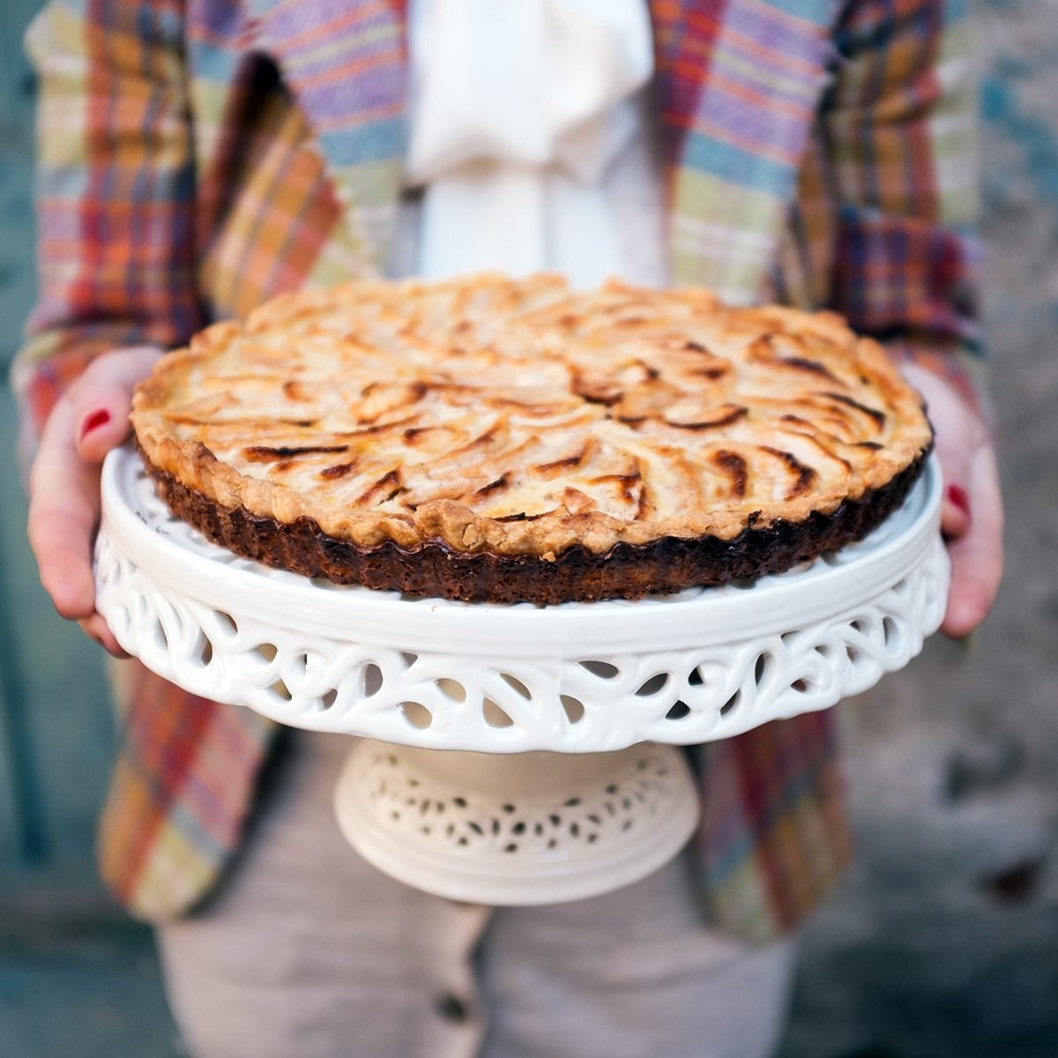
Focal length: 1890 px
**Question:** Compare the depth of the white cake stand at (515, 689) and the surface at (336, 29); which is closer to the camera? Answer in JSON.
**Answer:** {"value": "white cake stand at (515, 689)"}

**Question:** At what distance from the camera does the scalloped pedestal foot appear? (Unit: centimeters) A rough figure will do. Answer in JSON.
**Answer:** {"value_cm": 71}

**Question:** The pie vs the surface at (228, 833): is the first one farther from the camera? Answer in JSON.
**Answer:** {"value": false}

